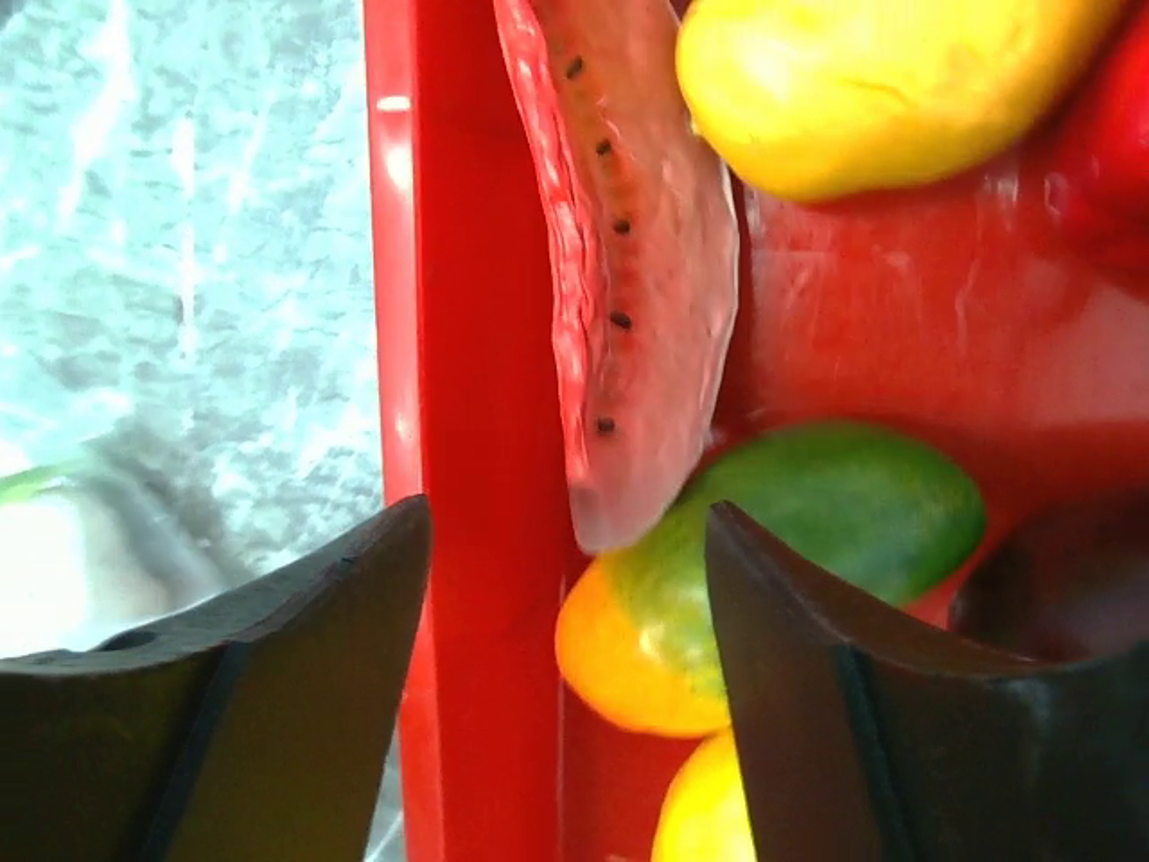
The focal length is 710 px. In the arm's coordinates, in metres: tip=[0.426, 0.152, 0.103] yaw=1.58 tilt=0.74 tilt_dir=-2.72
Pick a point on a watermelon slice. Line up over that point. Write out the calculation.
Watermelon slice: at (632, 187)
Where the gripper would land: (588, 494)
Error right in the picture ≈ 0.004 m
Error up in the picture ≈ 0.069 m
Picture right, in the arm's axes = (cos(yaw), sin(yaw)) = (cos(1.58), sin(1.58)) = (-0.009, 1.000)
Picture up, in the arm's axes = (-sin(yaw), cos(yaw)) = (-1.000, -0.009)
Move = error right × picture right + error up × picture up = 0.004 × (-0.009, 1.000) + 0.069 × (-1.000, -0.009) = (-0.069, 0.003) m
Goal = tip + move = (0.426, 0.152) + (-0.069, 0.003) = (0.357, 0.155) m
Length of the move = √((-0.069)² + 0.003²) = 0.069 m
Already lined up (within 0.02 m)? 0.069 ≥ 0.02, so no
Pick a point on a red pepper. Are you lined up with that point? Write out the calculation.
Red pepper: at (1099, 171)
Where the gripper would land: (588, 494)
Error right in the picture ≈ 0.098 m
Error up in the picture ≈ 0.069 m
Picture right, in the arm's axes = (cos(yaw), sin(yaw)) = (cos(1.58), sin(1.58)) = (-0.009, 1.000)
Picture up, in the arm's axes = (-sin(yaw), cos(yaw)) = (-1.000, -0.009)
Move = error right × picture right + error up × picture up = 0.098 × (-0.009, 1.000) + 0.069 × (-1.000, -0.009) = (-0.070, 0.097) m
Goal = tip + move = (0.426, 0.152) + (-0.070, 0.097) = (0.356, 0.249) m
Length of the move = √((-0.070)² + 0.097²) = 0.120 m
Lined up (within 0.02 m)? 0.120 ≥ 0.02, so no
